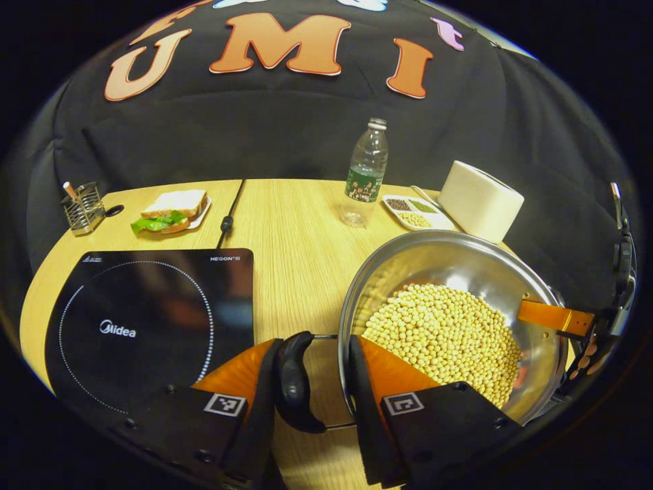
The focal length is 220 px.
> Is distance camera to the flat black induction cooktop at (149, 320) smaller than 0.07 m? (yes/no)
No.
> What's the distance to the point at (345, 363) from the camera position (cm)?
10.9 cm.
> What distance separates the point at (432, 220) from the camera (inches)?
17.5 in.
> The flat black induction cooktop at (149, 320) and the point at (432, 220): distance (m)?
0.525 m.
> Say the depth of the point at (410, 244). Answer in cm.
21.7 cm.
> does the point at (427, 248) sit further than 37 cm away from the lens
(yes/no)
No.
